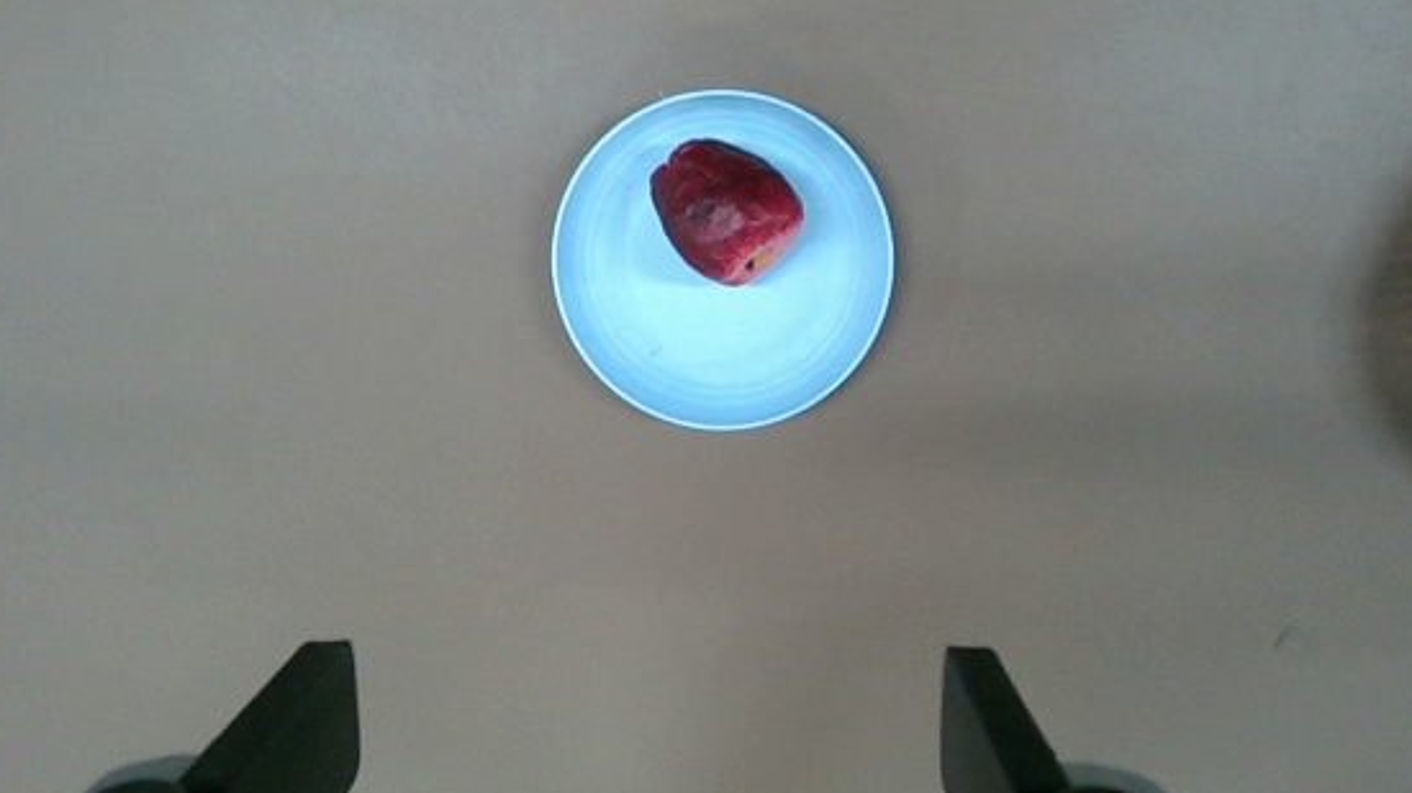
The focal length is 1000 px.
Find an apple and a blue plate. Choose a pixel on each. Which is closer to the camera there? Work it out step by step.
Apple: pixel (725, 209), depth ≈ 52.9 cm
Blue plate: pixel (756, 360), depth ≈ 60.6 cm
Comparison: 52.9 < 60.6
Answer: apple
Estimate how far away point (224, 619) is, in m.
0.665
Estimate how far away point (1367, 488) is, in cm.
60.8
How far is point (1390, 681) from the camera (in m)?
0.631
